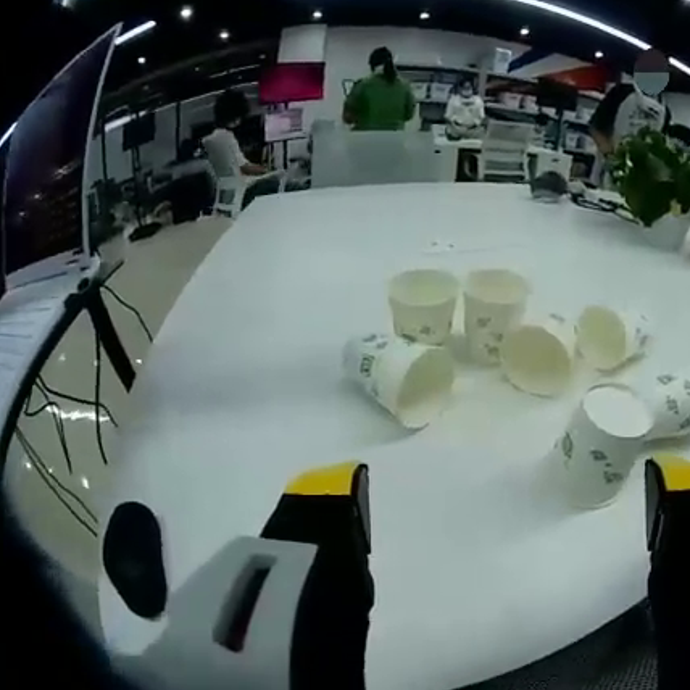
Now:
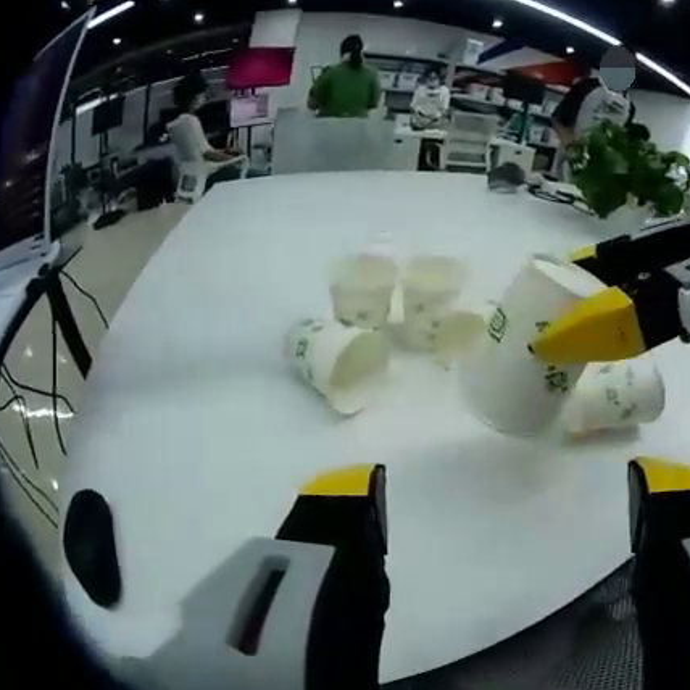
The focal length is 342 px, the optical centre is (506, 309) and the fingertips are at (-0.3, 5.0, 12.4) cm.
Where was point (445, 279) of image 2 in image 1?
[507, 293]
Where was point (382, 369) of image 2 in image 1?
[448, 385]
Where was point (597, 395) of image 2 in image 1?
[657, 406]
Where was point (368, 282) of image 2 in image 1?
[430, 298]
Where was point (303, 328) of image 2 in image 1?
[366, 344]
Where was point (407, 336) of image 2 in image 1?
[470, 350]
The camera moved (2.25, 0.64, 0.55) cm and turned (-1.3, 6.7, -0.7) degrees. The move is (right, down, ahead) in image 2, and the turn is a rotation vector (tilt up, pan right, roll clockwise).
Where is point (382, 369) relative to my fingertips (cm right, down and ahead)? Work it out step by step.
In image 1: (448, 385)
Lens distortion: too large to triangulate
Depth by eye: about 29.2 cm
Right of the camera: about -11.2 cm
Down from the camera: about 5.5 cm
Offset = (right, down, depth) - fingertips = (-11.2, 5.5, 29.2) - (-0.3, 5.0, 12.4) = (-10.9, 0.5, 16.8) cm
Would closing now pinch that exact spot? no
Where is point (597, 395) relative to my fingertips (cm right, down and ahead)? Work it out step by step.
In image 1: (657, 406)
Lens distortion: too large to triangulate
Depth by eye: about 28.5 cm
Right of the camera: about 8.0 cm
Down from the camera: about 7.6 cm
Offset = (right, down, depth) - fingertips = (8.0, 7.6, 28.5) - (-0.3, 5.0, 12.4) = (8.3, 2.6, 16.1) cm
Would closing now pinch that exact spot? no
